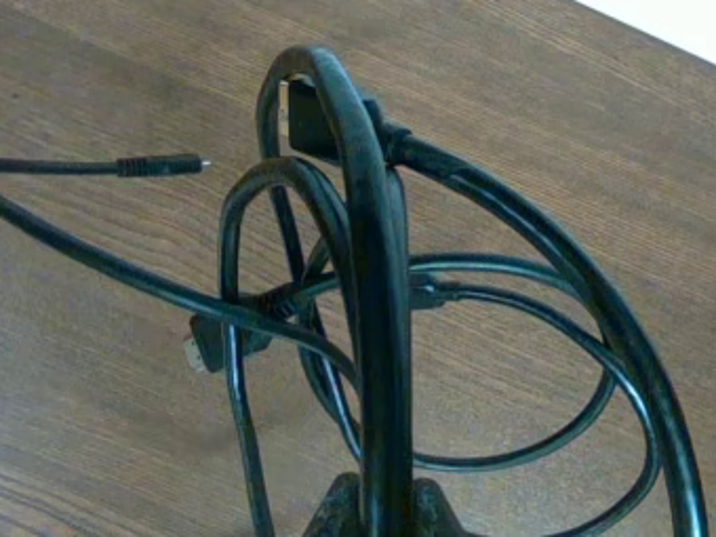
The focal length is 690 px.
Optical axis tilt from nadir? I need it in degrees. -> 8
